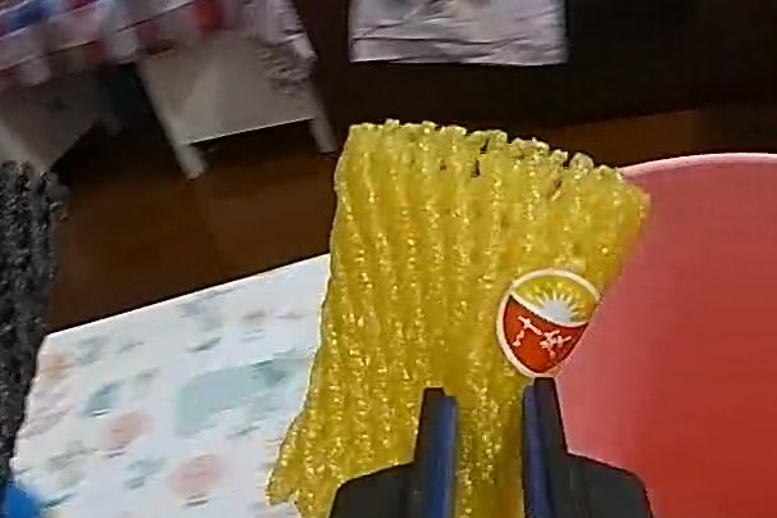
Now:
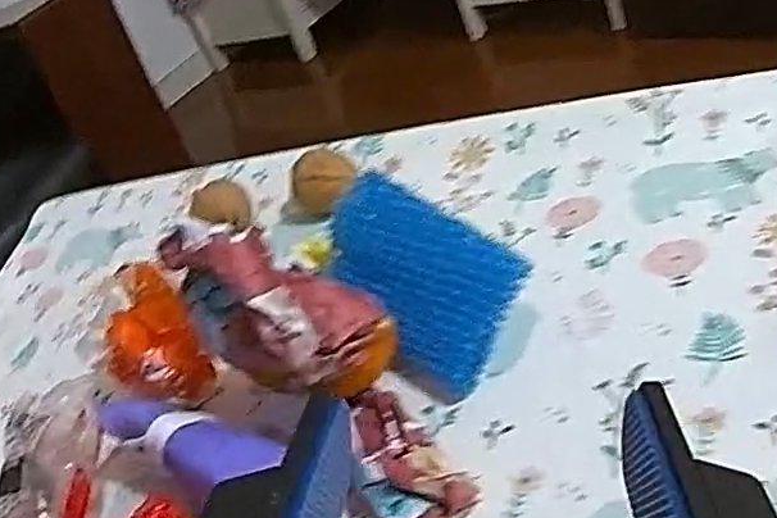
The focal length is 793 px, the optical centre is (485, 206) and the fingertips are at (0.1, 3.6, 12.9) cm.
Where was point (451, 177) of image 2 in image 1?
[39, 395]
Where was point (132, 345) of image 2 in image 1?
out of view
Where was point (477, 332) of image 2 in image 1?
out of view
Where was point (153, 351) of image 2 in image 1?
out of view
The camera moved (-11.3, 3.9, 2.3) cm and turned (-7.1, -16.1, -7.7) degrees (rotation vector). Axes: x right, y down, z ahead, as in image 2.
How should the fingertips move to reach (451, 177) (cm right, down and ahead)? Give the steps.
Same point in image 1: (39, 395)
Lens distortion: too large to triangulate
Depth by eye ≈ 38.9 cm
Right of the camera = (x - centre x) · depth / focal length = (451 - 485) · 38.9 / 793 = -1.7 cm
Down from the camera = (y - centre y) · depth / focal length = (177 - 206) · 38.9 / 793 = -1.4 cm
Offset = (right, down, depth) - fingertips = (-1.7, -1.4, 38.9) - (0.1, 3.6, 12.9) = (-1.8, -5.0, 26.0) cm
Between the fingers? no
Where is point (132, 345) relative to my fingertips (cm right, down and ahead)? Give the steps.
Same point in image 1: out of view, so can't triangulate
Depth by eye ≈ 27.9 cm
Right of the camera ≈ -13.5 cm
Down from the camera ≈ 5.3 cm
Offset = (right, down, depth) - fingertips = (-13.5, 5.3, 27.9) - (0.1, 3.6, 12.9) = (-13.6, 1.7, 15.0) cm
Between the fingers? no
